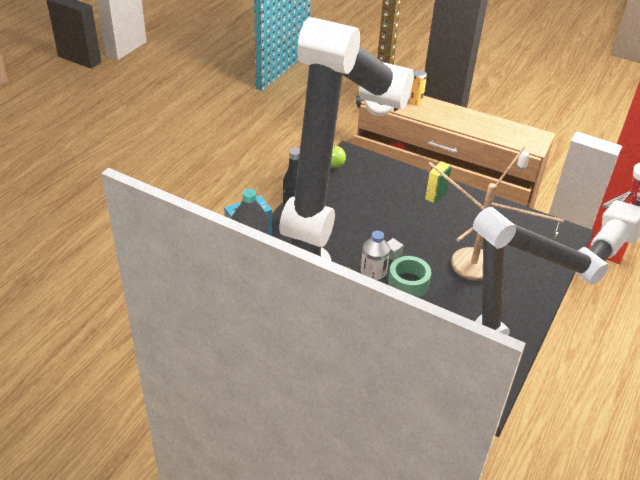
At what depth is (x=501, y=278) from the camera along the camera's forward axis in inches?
61.27

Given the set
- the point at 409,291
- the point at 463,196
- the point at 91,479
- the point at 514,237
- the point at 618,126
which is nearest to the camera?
the point at 514,237

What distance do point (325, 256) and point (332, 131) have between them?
1.233 feet

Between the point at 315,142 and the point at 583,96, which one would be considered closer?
the point at 315,142

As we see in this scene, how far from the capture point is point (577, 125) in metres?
4.11

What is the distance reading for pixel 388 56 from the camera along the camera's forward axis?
3463mm

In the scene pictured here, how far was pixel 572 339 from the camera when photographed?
118.82 inches

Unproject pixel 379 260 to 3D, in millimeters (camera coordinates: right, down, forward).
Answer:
(146, 50, 1926)

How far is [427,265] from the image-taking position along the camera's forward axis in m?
1.97

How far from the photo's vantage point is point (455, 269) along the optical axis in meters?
2.02

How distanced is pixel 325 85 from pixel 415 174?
0.71 m

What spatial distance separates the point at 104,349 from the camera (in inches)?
113.93

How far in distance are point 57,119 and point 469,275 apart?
8.858 ft

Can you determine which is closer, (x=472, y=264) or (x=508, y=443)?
(x=472, y=264)

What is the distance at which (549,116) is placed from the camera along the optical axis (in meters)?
4.16

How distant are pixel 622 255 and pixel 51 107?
2.86m

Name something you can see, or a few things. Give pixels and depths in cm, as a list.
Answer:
- sponge (438, 183): 196.2 cm
- bottle (375, 257): 191.9 cm

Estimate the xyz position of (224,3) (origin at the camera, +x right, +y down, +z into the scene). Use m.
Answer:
(-0.606, -1.502, 4.980)
